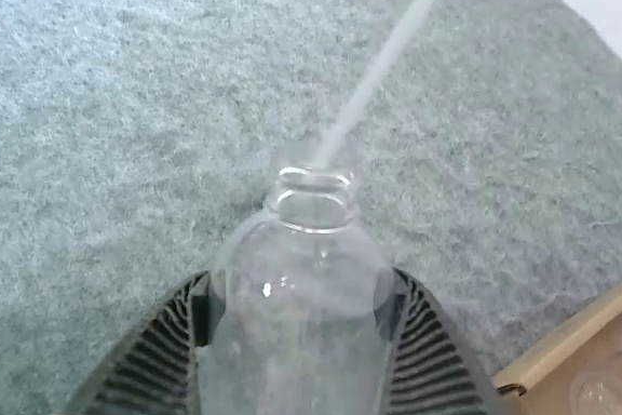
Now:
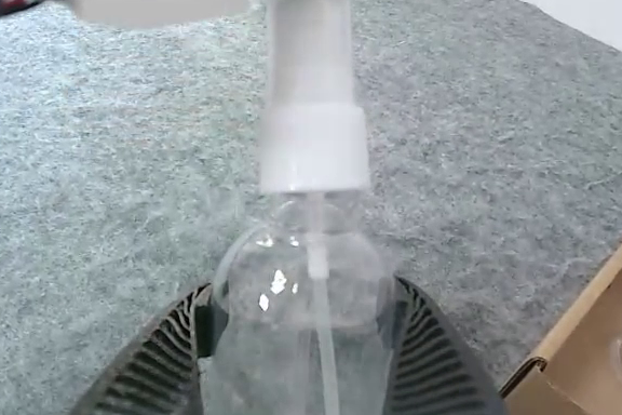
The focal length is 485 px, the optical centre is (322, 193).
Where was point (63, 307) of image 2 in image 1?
[80, 218]
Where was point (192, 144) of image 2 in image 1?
[230, 82]
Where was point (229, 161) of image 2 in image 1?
[264, 109]
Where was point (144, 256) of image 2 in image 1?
[166, 186]
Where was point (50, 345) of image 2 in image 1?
[63, 252]
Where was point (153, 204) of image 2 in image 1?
[183, 136]
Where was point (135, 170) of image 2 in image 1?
[170, 94]
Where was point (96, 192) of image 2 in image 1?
[128, 108]
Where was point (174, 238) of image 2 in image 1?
[198, 175]
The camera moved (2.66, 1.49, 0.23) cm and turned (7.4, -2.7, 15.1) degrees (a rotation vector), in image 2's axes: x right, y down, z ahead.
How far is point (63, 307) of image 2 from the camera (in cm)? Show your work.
Match in image 1: (80, 218)
Lens distortion: small
Corrected for the turn = (80, 218) rotated by (-7.4, 2.7, -15.1) degrees = (125, 339)
Parallax in x = 125 - 63 = 62 px
Pixels from centre = 125 - 322 = -197 px
Depth = (focal length × move right - pixels from centre × move ahead) / parallax = (485 × 2.66 - (-197) × 0.23) / 62 = (1290.1 - (-45.31)) / 62 = 1335.41 / 62 = 21.5 cm
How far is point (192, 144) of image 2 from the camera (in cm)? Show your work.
Match in image 1: (230, 82)
Lens distortion: small
Corrected for the turn = (230, 82) rotated by (-7.4, 2.7, -15.1) degrees = (238, 170)
Parallax in x = 238 - 192 = 46 px
Pixels from centre = 238 - 322 = -84 px
Depth = (focal length × move right - pixels from centre × move ahead) / parallax = (485 × 2.66 - (-84) × 0.23) / 46 = (1290.1 - (-19.32)) / 46 = 1309.42 / 46 = 28.5 cm
